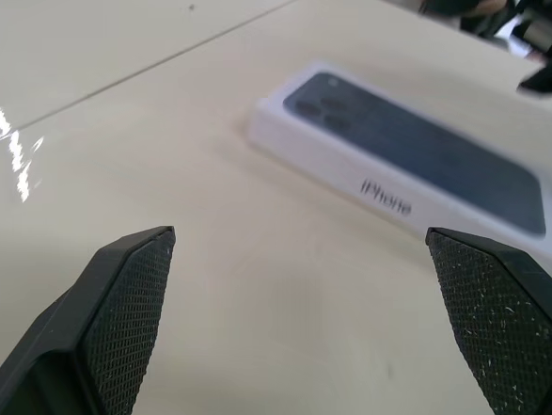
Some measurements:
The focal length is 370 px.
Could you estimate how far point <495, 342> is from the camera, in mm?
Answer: 73 mm
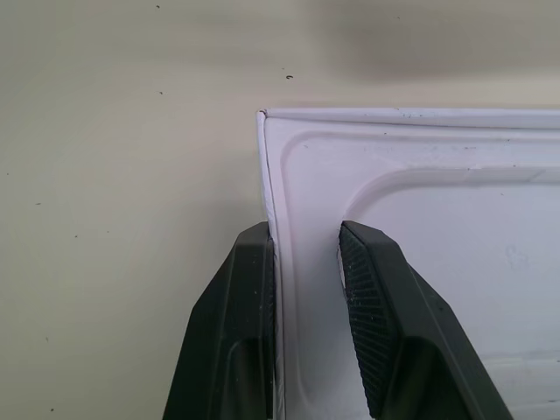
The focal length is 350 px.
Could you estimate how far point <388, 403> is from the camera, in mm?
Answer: 64 mm
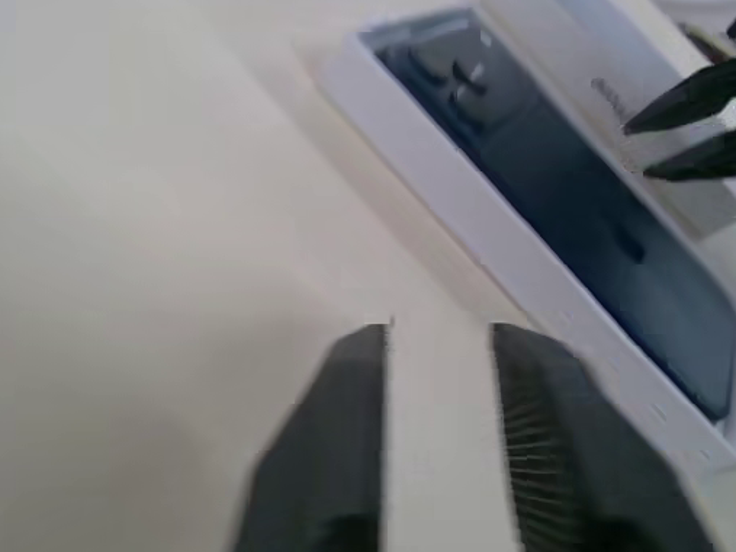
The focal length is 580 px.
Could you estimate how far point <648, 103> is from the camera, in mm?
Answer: 279 mm
